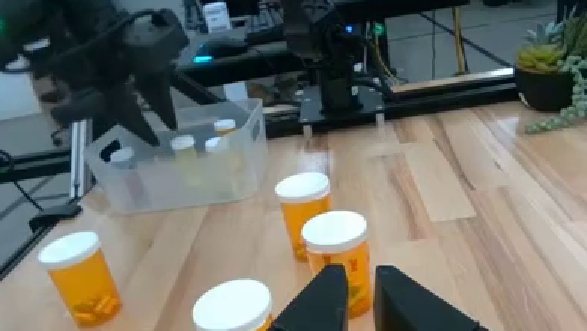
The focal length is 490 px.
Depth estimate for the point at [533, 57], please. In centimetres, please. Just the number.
64.4

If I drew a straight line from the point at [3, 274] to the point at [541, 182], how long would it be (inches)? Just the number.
22.0

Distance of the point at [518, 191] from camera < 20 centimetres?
Nope

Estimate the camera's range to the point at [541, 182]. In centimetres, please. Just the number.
47.3

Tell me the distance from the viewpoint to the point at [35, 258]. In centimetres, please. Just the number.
53.5

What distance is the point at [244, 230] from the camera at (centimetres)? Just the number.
50.3

